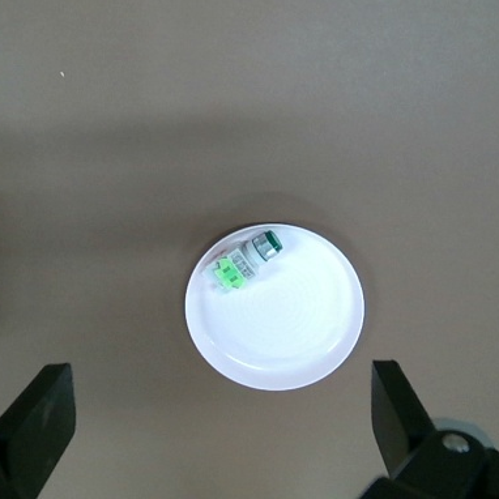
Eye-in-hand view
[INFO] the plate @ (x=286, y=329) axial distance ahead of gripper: 362 mm
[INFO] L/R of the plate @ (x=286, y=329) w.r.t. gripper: Right
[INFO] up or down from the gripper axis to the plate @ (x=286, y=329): Down
